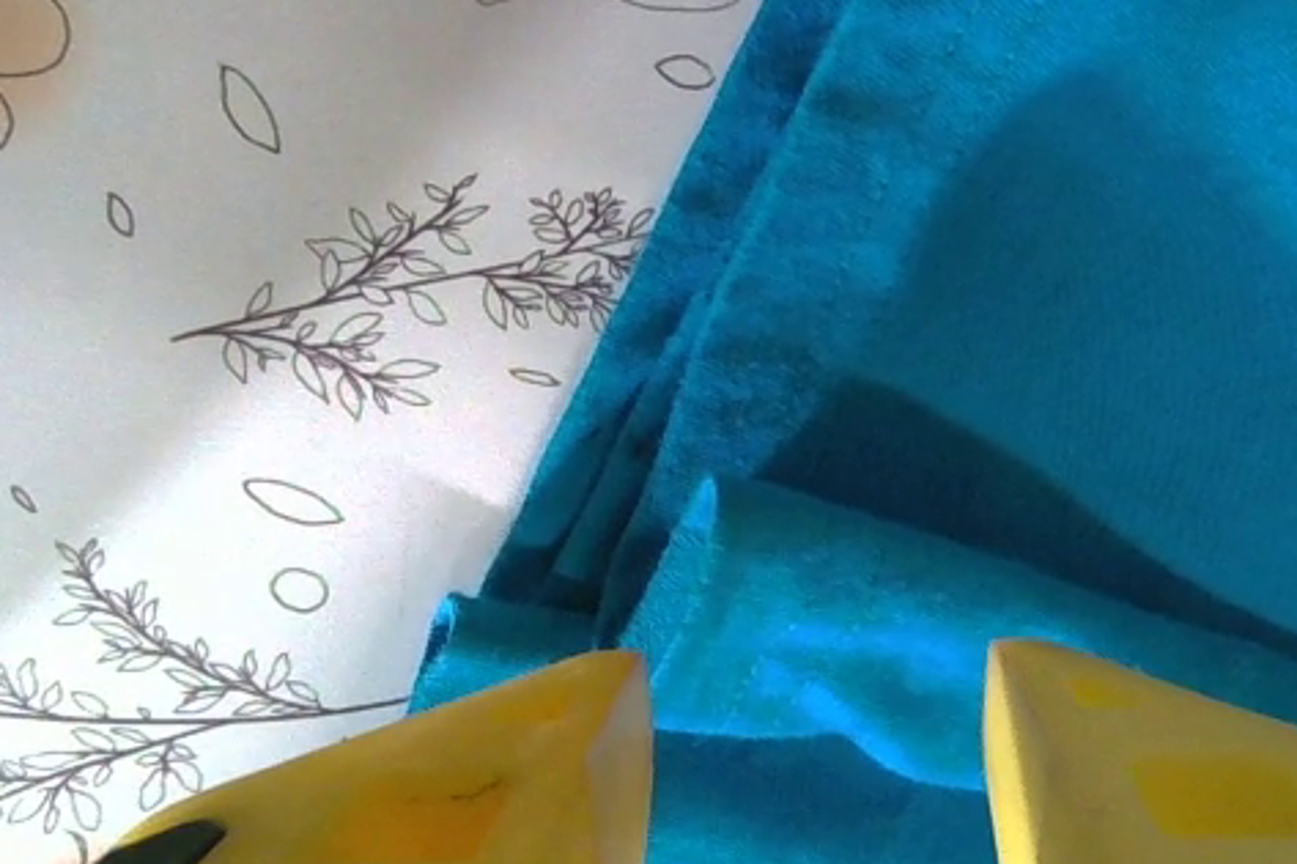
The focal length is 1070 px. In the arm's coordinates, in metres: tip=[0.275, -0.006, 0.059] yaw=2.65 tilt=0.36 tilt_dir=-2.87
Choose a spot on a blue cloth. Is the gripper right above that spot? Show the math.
Blue cloth: pixel (1139, 286)
Where the gripper would land: (774, 610)
Gap right in the image ≈ 0.052 m
Gap up in the image ≈ 0.027 m
Image right, in the arm's axes = (cos(yaw), sin(yaw)) = (cos(2.65), sin(2.65)) = (-0.882, 0.472)
Image up, in the arm's axes = (-sin(yaw), cos(yaw)) = (-0.472, -0.882)
Move = gap right × image right + gap up × image up = 0.052 × (-0.882, 0.472) + 0.027 × (-0.472, -0.882) = (-0.059, 0.001) m
Target = tip + move = (0.275, -0.006) + (-0.059, 0.001) = (0.216, -0.005) m
Distance to move = √((-0.059)² + 0.001²) = 0.059 m
Lined up (within 0.02 m)? 0.059 ≥ 0.02, so no
